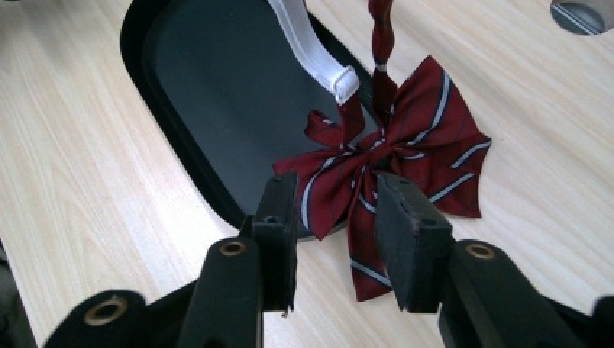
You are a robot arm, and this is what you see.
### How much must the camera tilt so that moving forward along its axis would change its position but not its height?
about 72 deg

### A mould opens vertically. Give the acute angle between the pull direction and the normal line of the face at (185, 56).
about 1 deg

